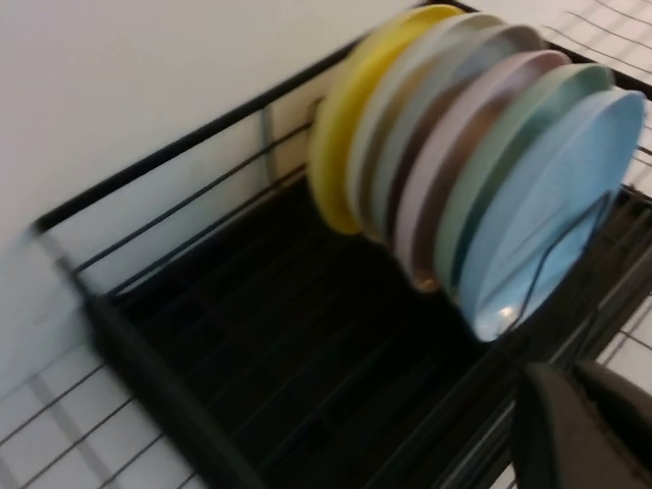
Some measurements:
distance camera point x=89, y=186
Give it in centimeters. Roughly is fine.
about 45 cm
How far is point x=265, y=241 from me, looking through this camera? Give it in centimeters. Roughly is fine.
about 60 cm
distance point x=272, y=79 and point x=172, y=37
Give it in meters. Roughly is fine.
about 0.11 m
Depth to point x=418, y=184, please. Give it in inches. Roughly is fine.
about 16 in
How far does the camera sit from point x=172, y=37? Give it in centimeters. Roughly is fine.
about 44 cm
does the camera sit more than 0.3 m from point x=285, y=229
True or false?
true
